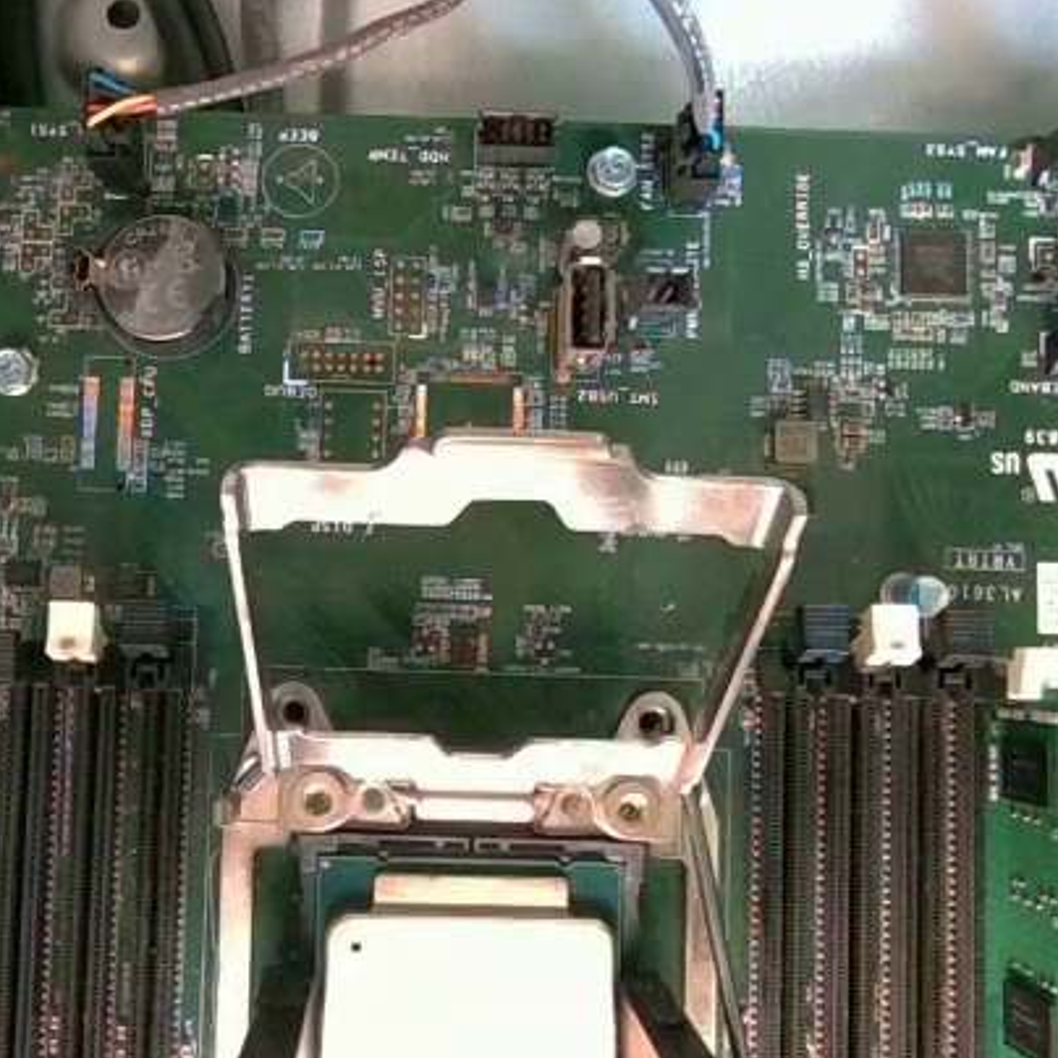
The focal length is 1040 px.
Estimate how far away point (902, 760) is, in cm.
15.4
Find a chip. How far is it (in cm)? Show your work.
Position in the image: (928, 255)
Endpoints: (899, 265), (967, 265)
Span in the image = 967 - 899 = 68 px
Physical span ≈ 1.1 cm
Distance from the camera = focal length × physical span / span in the image = 1040 × 1.1 / 68 = 16.8 cm
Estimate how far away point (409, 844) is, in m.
0.15
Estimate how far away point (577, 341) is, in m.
0.15
